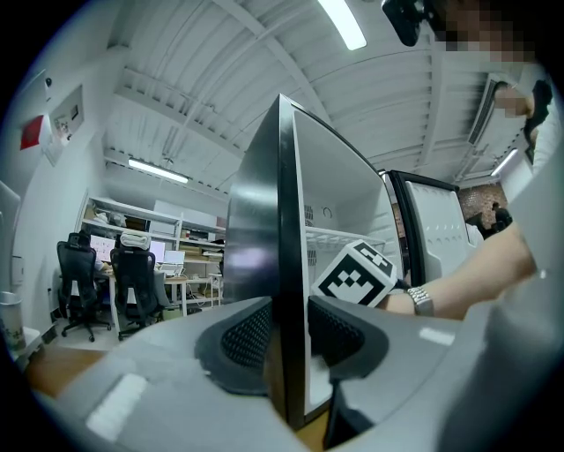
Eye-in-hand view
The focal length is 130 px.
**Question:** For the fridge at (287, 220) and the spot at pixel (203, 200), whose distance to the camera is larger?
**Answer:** I think the spot at pixel (203, 200).

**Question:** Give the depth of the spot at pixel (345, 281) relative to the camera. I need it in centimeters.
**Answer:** Around 12.8 cm.

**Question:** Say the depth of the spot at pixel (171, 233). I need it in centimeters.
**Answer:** 273.5 cm.

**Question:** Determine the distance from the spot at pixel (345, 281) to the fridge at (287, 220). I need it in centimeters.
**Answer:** ~8.7 cm

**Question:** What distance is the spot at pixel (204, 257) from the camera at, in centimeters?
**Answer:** Approximately 288.1 cm.

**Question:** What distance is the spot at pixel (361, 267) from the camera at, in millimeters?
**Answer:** It's about 122 mm away.

